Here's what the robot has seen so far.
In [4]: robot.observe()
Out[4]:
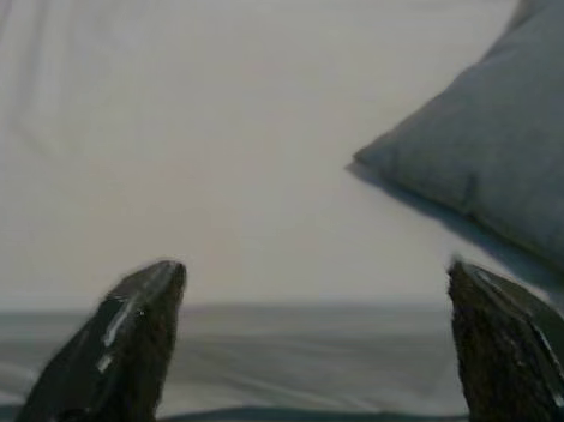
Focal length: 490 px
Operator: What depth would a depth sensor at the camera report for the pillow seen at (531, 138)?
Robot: 39.5 cm, roughly.
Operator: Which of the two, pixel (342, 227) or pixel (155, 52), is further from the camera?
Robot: Pixel (155, 52) is the more distant one.
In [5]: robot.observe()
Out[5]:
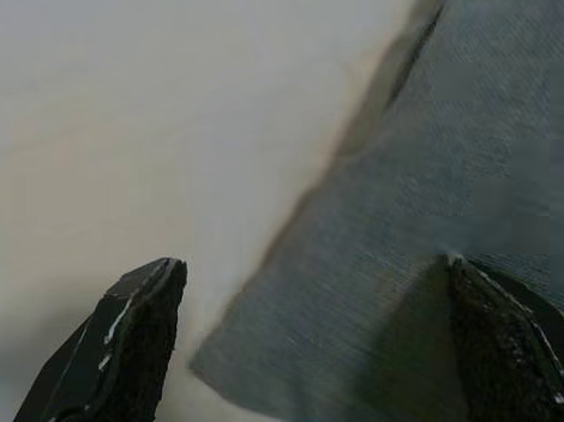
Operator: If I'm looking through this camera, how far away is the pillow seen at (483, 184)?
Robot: The depth is 11.3 cm.
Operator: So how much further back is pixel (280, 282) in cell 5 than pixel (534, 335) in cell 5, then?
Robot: Pixel (280, 282) in cell 5 is farther by 4.4 cm.
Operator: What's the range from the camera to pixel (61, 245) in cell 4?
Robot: Somewhere near 43.2 cm.
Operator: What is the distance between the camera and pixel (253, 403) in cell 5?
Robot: It's about 12.9 cm away.
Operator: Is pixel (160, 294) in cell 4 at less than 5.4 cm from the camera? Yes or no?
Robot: no
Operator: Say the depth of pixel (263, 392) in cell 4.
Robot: Roughly 50.5 cm from the viewpoint.
